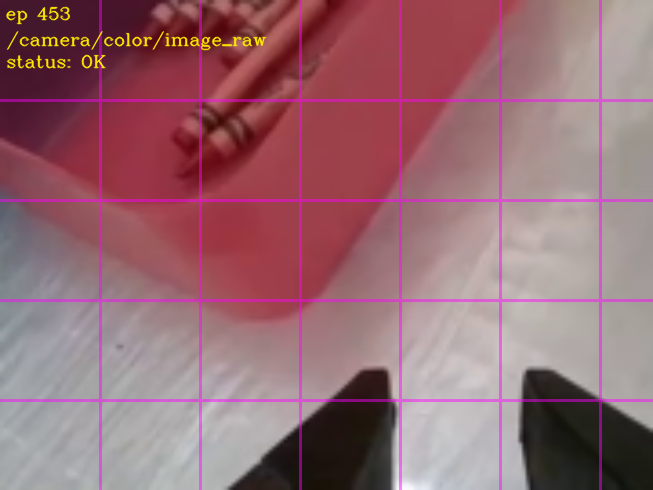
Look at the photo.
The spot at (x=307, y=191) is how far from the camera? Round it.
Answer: It's 16 centimeters away.
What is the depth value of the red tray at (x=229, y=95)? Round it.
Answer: The red tray at (x=229, y=95) sits about 22 centimeters away.
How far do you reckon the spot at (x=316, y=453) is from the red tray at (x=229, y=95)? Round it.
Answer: Best guess: 16 centimeters.
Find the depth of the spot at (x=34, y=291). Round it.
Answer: I'd say 22 centimeters.
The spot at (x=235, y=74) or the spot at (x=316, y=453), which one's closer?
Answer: Going with the spot at (x=316, y=453).
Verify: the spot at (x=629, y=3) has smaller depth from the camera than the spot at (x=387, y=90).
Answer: no
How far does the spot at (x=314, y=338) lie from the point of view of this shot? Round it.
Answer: Estimated at 19 centimeters.
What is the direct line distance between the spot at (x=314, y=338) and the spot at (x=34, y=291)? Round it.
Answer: Roughly 9 centimeters in a straight line.
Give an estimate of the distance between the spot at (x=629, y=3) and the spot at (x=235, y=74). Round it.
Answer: Roughly 13 centimeters in a straight line.
